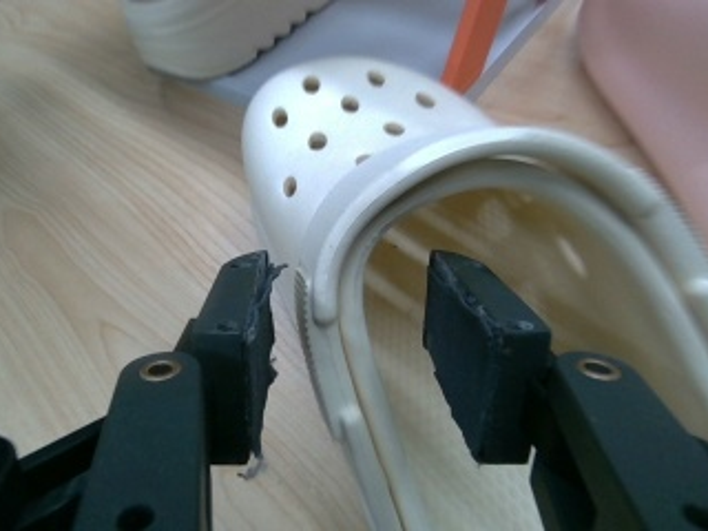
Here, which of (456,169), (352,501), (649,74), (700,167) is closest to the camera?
(456,169)

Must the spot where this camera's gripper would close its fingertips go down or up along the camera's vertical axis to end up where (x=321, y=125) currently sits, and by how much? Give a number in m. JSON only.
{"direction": "up", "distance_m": 0.055}

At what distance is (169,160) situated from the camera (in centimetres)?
27.9

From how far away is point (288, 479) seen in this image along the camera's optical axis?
17.1 centimetres

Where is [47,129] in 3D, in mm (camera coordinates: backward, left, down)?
(-319, 216, -96)

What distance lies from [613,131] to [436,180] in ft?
0.587

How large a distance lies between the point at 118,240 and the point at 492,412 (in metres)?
0.231

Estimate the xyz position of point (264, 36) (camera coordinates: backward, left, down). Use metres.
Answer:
(-0.296, 0.056, -0.144)

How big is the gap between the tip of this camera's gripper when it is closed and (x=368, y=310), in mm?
93

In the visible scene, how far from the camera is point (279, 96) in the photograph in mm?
179

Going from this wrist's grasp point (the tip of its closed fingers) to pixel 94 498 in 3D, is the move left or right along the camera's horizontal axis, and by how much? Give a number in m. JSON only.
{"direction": "left", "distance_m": 0.025}

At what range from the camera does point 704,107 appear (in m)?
0.192

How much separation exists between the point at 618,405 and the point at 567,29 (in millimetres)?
281

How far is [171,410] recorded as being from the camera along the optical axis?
0.196ft

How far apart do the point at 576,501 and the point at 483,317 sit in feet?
0.091

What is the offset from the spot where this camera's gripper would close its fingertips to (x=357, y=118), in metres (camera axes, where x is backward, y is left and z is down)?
(-0.054, -0.002, -0.057)

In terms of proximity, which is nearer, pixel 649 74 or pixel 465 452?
pixel 465 452

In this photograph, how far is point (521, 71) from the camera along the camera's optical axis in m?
0.270

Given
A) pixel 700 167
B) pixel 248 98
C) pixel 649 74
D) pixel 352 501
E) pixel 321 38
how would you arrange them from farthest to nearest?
pixel 321 38, pixel 248 98, pixel 649 74, pixel 700 167, pixel 352 501

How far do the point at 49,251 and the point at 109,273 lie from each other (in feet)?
0.158

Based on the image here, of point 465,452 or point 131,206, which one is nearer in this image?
point 465,452

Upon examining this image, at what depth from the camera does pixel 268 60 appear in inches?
11.93

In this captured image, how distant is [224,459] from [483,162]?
0.074 meters

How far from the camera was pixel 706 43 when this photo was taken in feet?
0.614

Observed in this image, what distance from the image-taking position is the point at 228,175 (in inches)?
10.33

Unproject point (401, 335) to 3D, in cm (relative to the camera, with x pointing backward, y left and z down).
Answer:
(-19.6, -1.9, 2.8)
